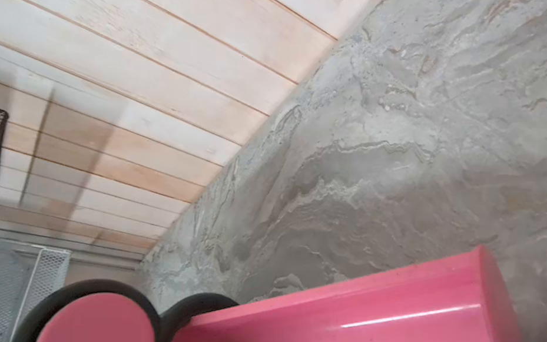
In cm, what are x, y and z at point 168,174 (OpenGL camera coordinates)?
(-16.9, -0.5, -68.7)

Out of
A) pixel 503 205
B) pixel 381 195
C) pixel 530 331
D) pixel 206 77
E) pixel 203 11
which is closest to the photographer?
pixel 530 331

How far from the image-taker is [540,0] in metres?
0.200

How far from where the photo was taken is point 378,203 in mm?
279

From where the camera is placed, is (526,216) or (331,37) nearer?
(526,216)

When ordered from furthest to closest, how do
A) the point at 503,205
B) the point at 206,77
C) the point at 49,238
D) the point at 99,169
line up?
the point at 49,238 → the point at 99,169 → the point at 206,77 → the point at 503,205

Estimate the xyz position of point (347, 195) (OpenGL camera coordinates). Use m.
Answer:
(0.061, -0.019, -0.316)

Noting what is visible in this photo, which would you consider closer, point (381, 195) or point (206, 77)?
point (381, 195)

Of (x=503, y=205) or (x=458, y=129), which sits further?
(x=458, y=129)

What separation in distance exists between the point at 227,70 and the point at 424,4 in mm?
267

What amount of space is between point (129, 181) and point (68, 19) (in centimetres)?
30.8

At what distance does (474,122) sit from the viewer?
8.69 inches

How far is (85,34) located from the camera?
0.467 meters

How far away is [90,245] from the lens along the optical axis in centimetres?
90.8

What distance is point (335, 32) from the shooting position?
1.396ft

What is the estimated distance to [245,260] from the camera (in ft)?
1.494

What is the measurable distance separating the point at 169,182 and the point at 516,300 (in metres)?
0.609

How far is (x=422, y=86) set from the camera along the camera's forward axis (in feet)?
0.880

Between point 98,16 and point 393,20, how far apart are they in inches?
12.38

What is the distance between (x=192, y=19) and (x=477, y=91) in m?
0.315

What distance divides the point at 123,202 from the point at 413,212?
63.2 centimetres

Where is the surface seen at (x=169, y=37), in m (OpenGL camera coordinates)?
(-0.113, 0.140, -0.459)

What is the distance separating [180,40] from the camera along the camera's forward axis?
1.515 ft
